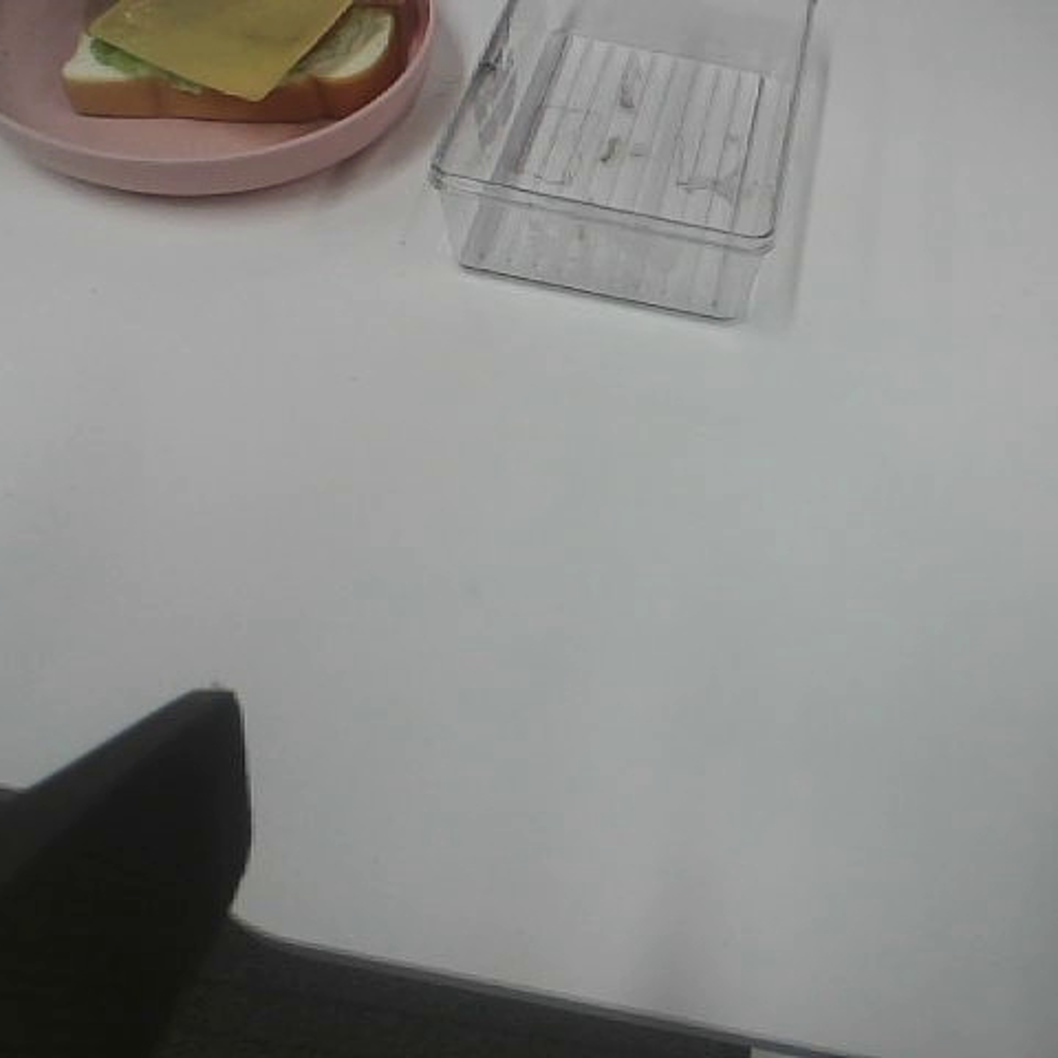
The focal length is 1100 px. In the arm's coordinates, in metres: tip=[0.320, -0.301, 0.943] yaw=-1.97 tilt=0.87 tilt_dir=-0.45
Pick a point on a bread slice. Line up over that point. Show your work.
Bread slice: at (353, 65)
Spot straight below the gripper: (606, 972)
Offset right in the picture ≈ -0.114 m
Offset up in the picture ≈ 0.359 m
Picture right, in the arm's axes = (cos(yaw), sin(yaw)) = (cos(-1.97), sin(-1.97)) = (-0.389, -0.921)
Picture up, in the arm's axes = (-sin(yaw), cos(yaw)) = (0.921, -0.389)
Move = offset right × picture right + offset up × picture up = -0.114 × (-0.389, -0.921) + 0.359 × (0.921, -0.389) = (0.375, -0.035) m
New position = tip + move = (0.320, -0.301) + (0.375, -0.035) = (0.695, -0.336) m
Length of the move = √(0.375² + (-0.035)²) = 0.377 m
Lined up to begin with (within 0.02 m)? 0.377 ≥ 0.02, so no
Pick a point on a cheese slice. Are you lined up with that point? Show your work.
Cheese slice: at (232, 45)
Spot straight below the gripper: (606, 972)
Offset right in the picture ≈ -0.163 m
Offset up in the picture ≈ 0.360 m
Picture right, in the arm's axes = (cos(yaw), sin(yaw)) = (cos(-1.97), sin(-1.97)) = (-0.389, -0.921)
Picture up, in the arm's axes = (-sin(yaw), cos(yaw)) = (0.921, -0.389)
Move = offset right × picture right + offset up × picture up = -0.163 × (-0.389, -0.921) + 0.360 × (0.921, -0.389) = (0.395, 0.010) m
New position = tip + move = (0.320, -0.301) + (0.395, 0.010) = (0.715, -0.291) m
Length of the move = √(0.395² + 0.010²) = 0.395 m
Lined up (within 0.02 m)? 0.395 ≥ 0.02, so no
